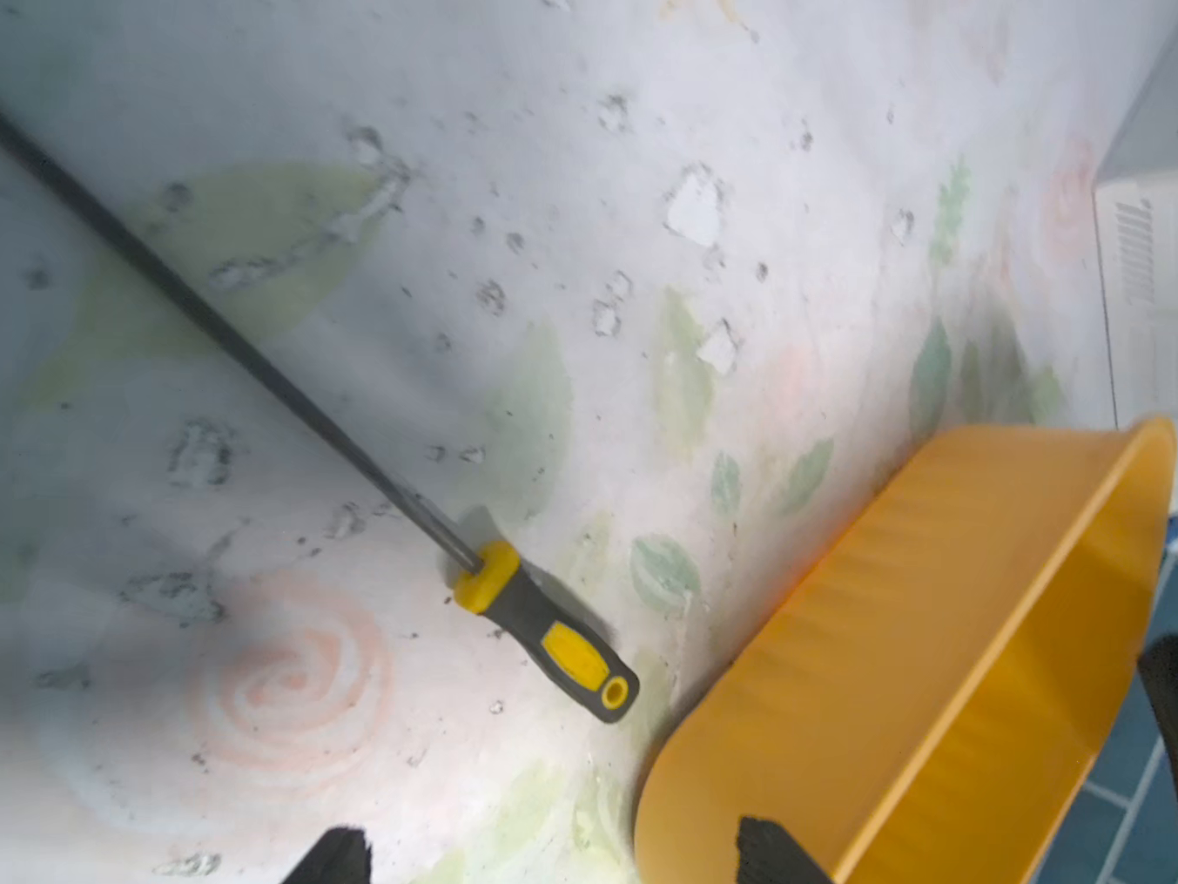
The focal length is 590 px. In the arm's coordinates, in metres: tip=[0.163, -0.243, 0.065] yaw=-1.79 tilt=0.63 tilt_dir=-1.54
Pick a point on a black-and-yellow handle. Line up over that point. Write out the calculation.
Black-and-yellow handle: pixel (496, 592)
Spot straight below the gripper: (427, 662)
Gap right in the picture: about 0.014 m
Gap up in the picture: about 0.017 m
Picture right, in the arm's axes = (cos(yaw), sin(yaw)) = (cos(-1.79), sin(-1.79)) = (-0.217, -0.976)
Picture up, in the arm's axes = (-sin(yaw), cos(yaw)) = (0.976, -0.217)
Move = gap right * picture right + gap up * picture up = 0.014 * (-0.217, -0.976) + 0.017 * (0.976, -0.217) = (0.014, -0.017) m
Goal = tip + move = (0.163, -0.243) + (0.014, -0.017) = (0.177, -0.260) m
Length of the move = sqrt(0.014^2 + (-0.017)^2) = 0.022 m
Already lined up (within 0.02 m)? 0.022 >= 0.02, so no
